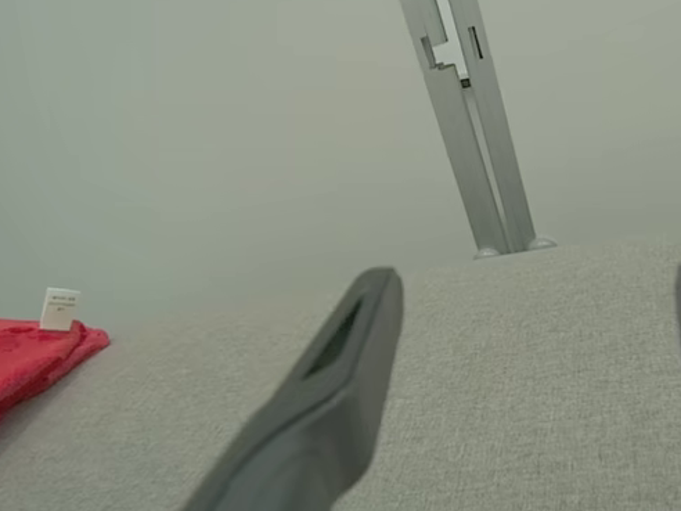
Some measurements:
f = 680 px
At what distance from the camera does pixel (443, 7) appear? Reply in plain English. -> Close to 71.8 cm.
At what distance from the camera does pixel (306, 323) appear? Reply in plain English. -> Close to 51.0 cm.
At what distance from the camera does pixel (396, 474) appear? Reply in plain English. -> Close to 32.0 cm.
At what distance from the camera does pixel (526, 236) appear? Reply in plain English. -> Close to 79.7 cm.
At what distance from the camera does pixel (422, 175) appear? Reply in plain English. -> Close to 80.8 cm.
